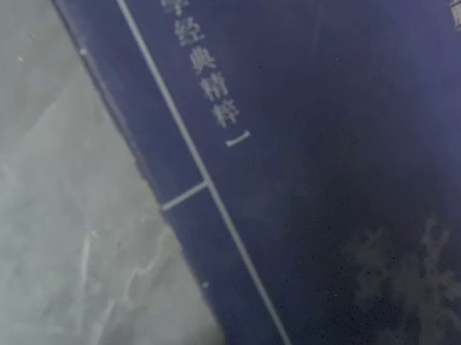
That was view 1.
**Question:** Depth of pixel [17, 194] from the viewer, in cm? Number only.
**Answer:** 11.4

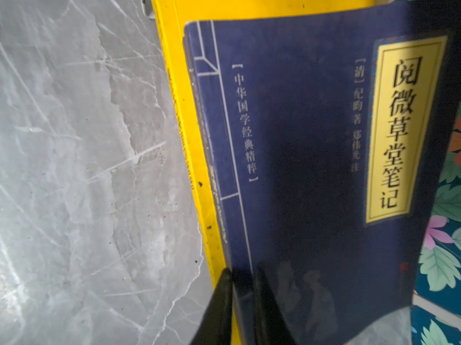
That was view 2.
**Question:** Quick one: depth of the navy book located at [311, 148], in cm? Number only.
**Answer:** 9.3

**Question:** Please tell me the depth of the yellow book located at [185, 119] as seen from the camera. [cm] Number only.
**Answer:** 9.3

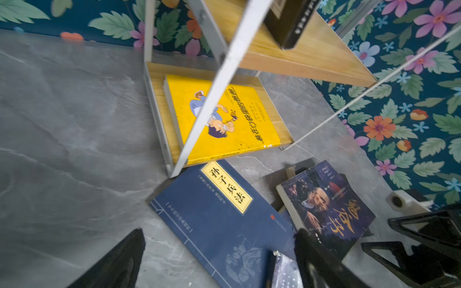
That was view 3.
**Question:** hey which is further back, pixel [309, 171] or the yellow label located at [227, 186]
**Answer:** pixel [309, 171]

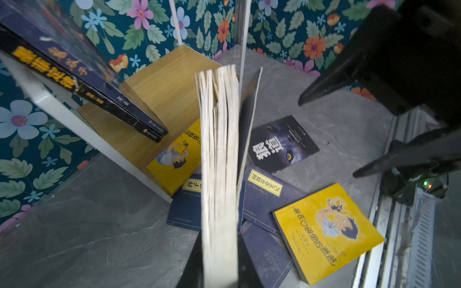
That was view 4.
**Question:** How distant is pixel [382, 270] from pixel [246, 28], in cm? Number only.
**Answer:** 55.9

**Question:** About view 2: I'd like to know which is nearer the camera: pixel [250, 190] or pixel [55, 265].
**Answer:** pixel [250, 190]

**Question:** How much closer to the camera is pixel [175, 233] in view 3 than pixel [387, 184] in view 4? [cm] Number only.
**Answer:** 23.1

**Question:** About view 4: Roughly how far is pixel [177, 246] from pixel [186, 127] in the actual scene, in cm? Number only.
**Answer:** 27.1

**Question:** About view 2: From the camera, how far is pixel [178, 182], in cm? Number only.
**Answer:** 14.5

